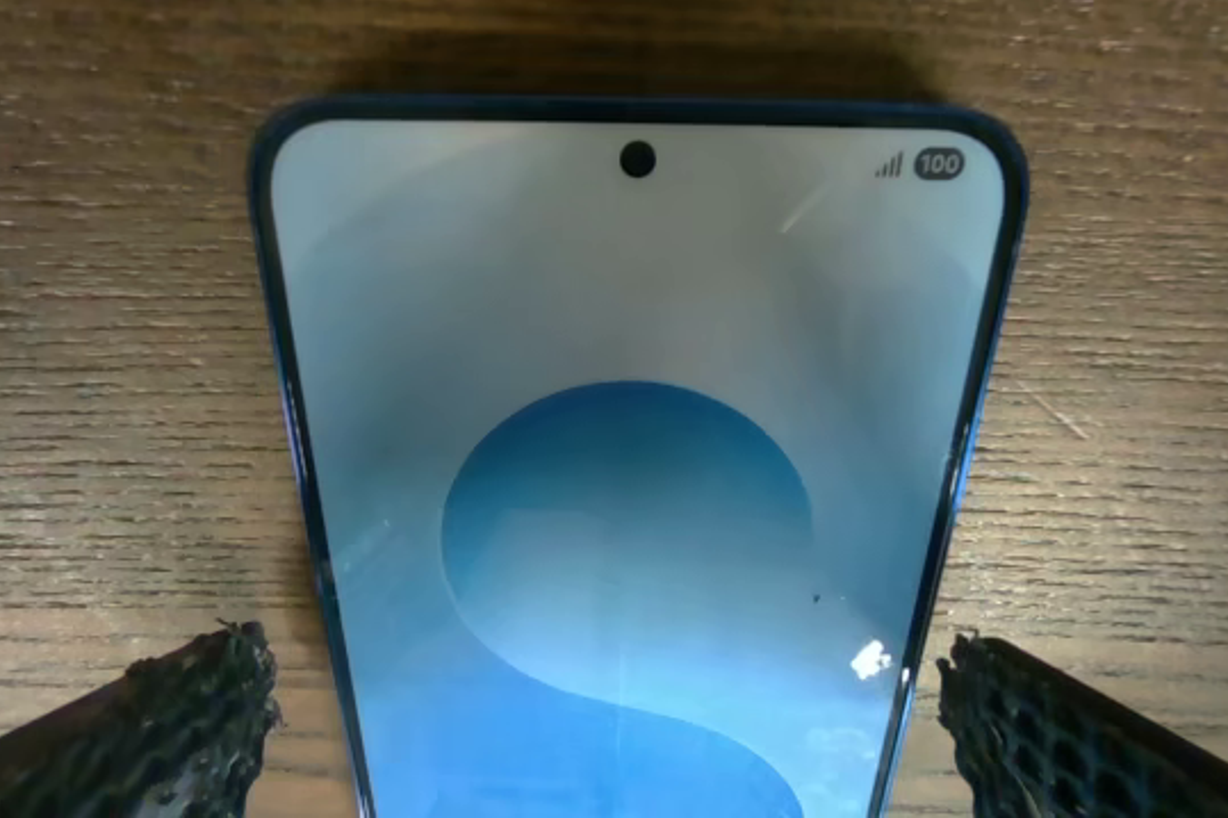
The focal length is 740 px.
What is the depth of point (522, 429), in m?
0.084
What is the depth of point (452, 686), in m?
0.100
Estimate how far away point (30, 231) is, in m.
0.081
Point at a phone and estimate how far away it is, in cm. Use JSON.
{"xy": [636, 306], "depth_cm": 7.9}
